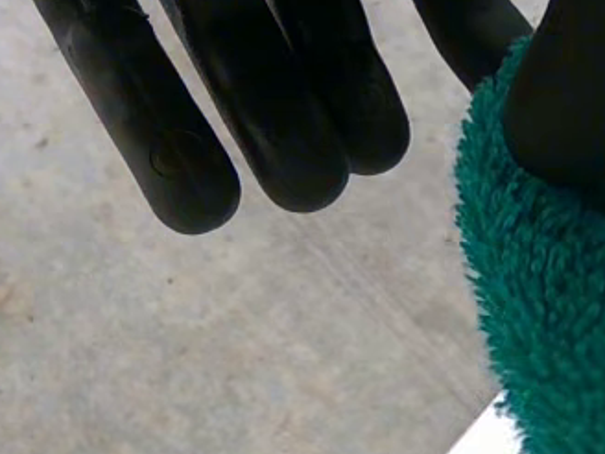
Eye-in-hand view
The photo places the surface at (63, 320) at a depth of 68 cm.
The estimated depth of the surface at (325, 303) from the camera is 73 cm.
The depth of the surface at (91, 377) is 68 cm.
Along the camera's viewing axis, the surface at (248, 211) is 72 cm out.
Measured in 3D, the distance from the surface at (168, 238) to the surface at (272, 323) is 13 cm.
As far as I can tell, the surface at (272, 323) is 72 cm from the camera.
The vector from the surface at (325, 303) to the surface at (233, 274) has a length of 10 cm.
